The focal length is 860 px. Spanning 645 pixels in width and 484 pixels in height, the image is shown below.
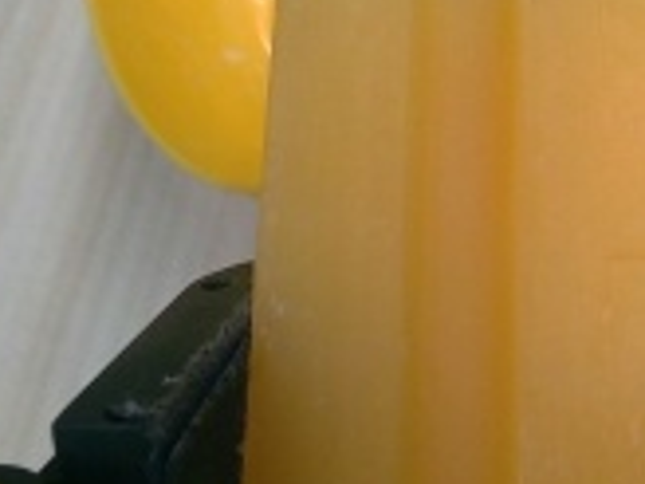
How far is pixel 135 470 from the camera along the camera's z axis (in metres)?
0.069

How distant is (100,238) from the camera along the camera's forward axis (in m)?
0.213

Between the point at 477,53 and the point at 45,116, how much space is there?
0.167 m

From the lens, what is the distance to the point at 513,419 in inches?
2.78

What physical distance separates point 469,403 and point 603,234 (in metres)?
0.019

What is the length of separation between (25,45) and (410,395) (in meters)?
0.184

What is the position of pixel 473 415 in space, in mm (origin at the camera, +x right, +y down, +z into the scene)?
(13, 15, 72)

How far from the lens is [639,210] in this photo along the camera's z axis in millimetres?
70

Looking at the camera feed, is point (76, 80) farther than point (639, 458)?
Yes

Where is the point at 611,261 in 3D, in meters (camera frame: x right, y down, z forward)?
(0.025, 0.002, 0.070)

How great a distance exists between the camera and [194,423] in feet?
0.241

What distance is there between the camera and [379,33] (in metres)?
0.079

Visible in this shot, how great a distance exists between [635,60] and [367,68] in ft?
0.079

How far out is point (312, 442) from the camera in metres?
0.075

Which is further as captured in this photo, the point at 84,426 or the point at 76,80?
the point at 76,80

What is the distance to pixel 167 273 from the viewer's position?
0.678 ft

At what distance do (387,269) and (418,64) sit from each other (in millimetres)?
19

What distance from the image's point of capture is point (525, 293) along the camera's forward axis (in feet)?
0.236

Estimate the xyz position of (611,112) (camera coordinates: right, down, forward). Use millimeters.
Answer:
(25, -12, 72)

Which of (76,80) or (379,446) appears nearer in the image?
(379,446)
